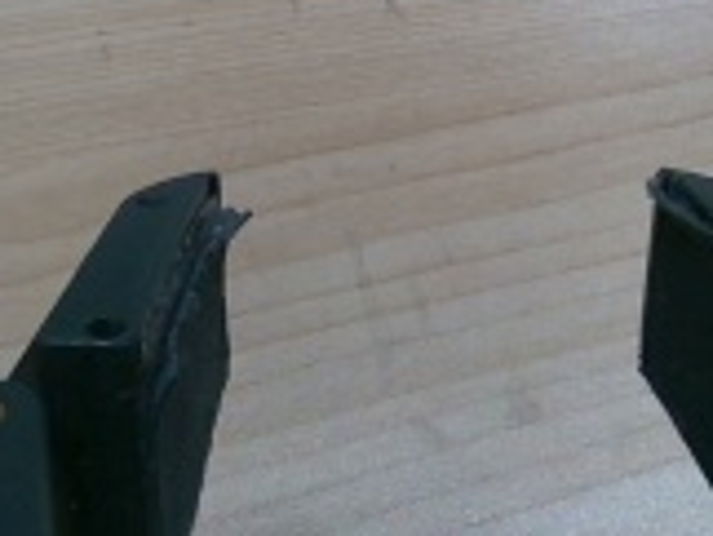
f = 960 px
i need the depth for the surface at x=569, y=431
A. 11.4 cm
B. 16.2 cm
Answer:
B
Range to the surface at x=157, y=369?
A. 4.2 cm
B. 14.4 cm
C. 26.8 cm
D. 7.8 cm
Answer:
D
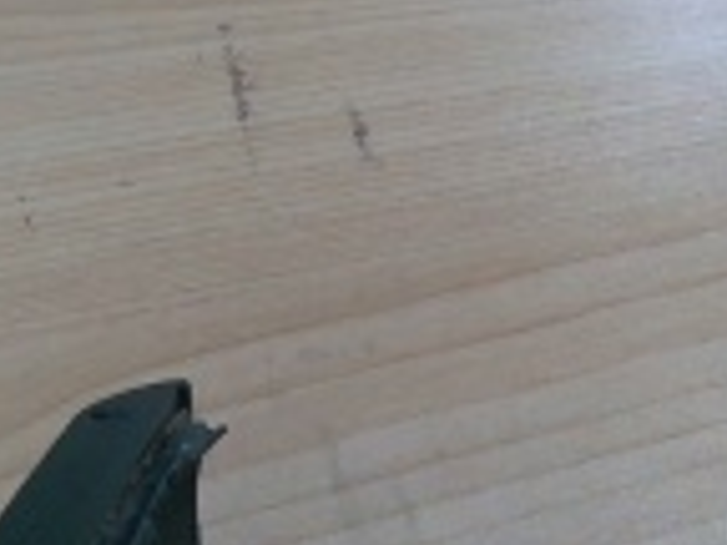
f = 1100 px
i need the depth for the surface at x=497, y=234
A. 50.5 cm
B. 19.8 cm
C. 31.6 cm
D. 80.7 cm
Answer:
B
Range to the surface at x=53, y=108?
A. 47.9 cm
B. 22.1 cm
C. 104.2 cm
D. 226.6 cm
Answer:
B
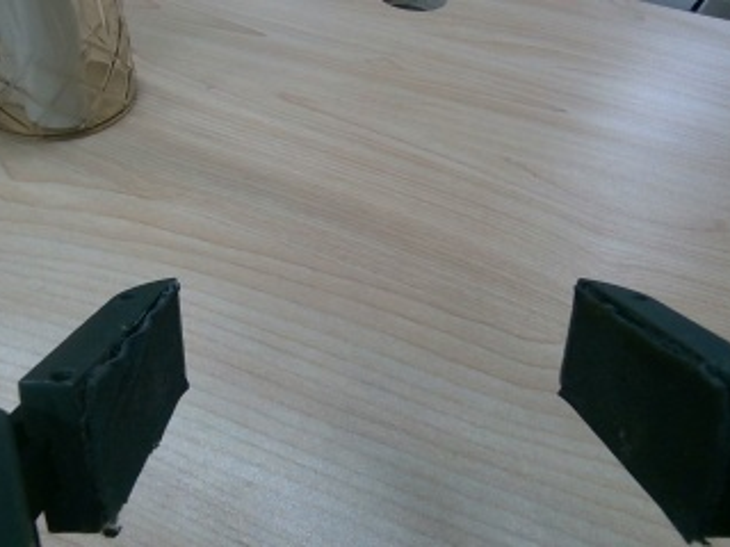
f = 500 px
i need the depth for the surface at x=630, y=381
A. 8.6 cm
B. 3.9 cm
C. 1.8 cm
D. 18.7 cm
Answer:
A
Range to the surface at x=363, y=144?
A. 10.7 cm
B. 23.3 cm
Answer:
B
